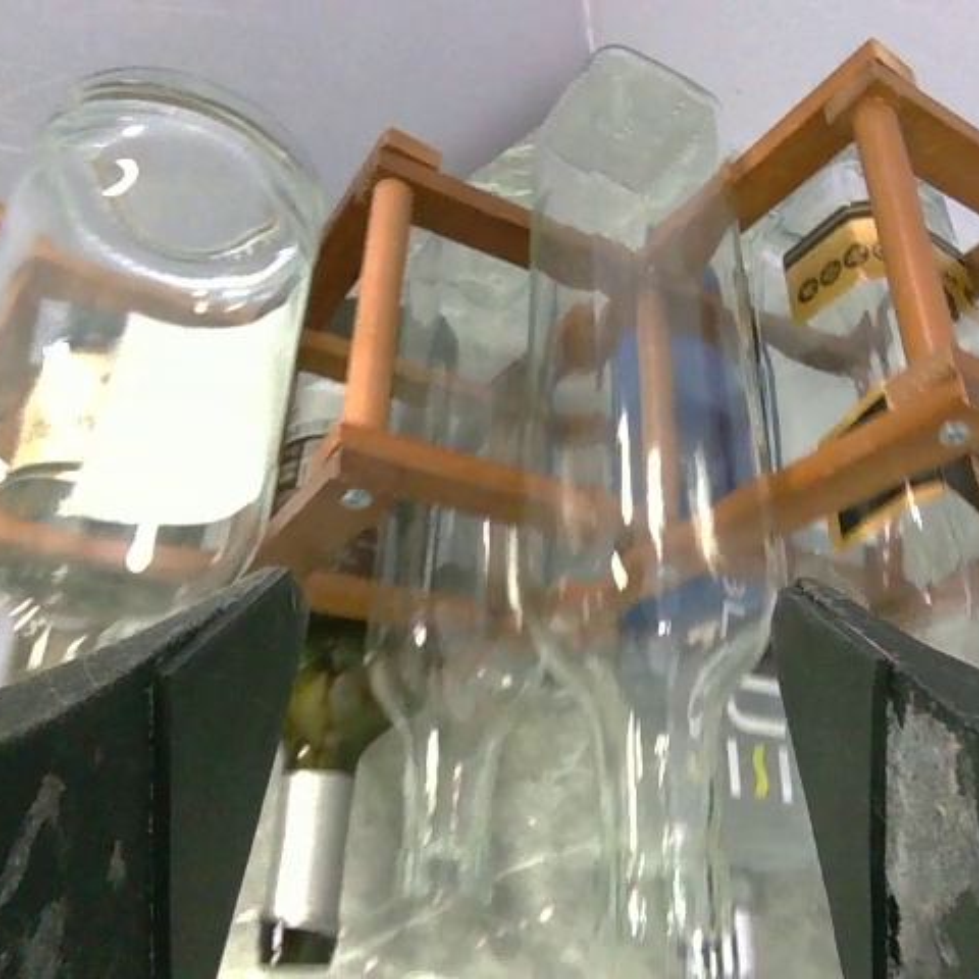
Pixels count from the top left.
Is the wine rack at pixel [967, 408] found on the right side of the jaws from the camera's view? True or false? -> true
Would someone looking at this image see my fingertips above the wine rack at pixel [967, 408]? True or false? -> false
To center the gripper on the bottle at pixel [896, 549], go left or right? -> right
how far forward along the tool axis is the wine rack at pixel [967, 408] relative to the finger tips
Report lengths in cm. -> approximately 6.2 cm
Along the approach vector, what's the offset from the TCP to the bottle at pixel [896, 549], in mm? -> approximately 68 mm
